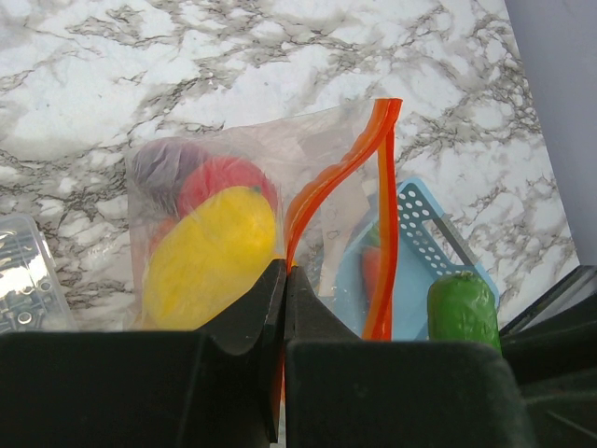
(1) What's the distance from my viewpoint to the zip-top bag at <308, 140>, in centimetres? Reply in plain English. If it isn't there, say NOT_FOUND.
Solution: About 44.4 cm.
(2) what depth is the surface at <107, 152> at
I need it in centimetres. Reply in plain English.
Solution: It's roughly 34.6 cm from the lens.
